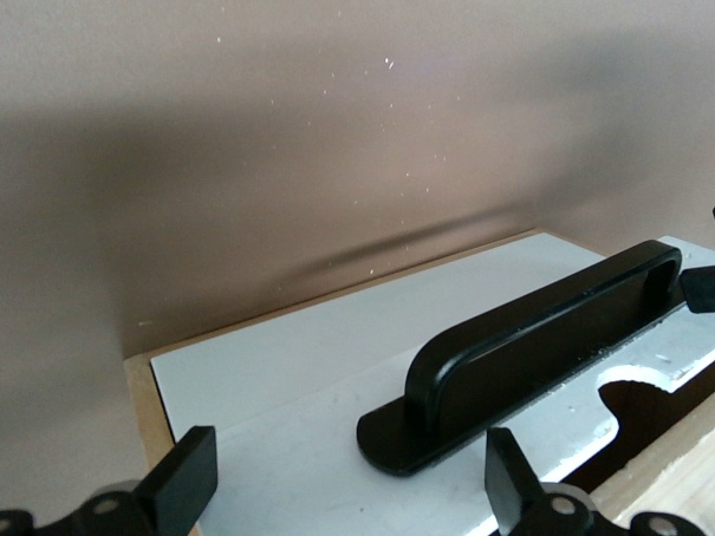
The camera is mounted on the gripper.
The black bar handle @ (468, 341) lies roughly 5.7 centimetres from the fingertips.
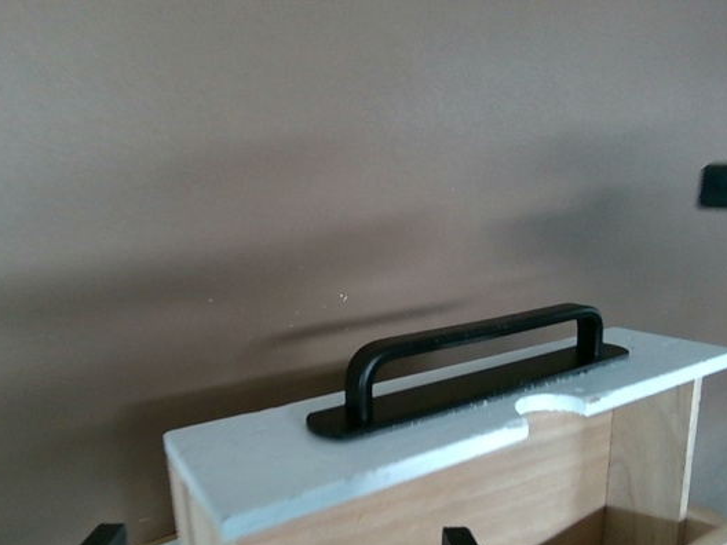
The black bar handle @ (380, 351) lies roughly 9.9 centimetres from the fingertips.
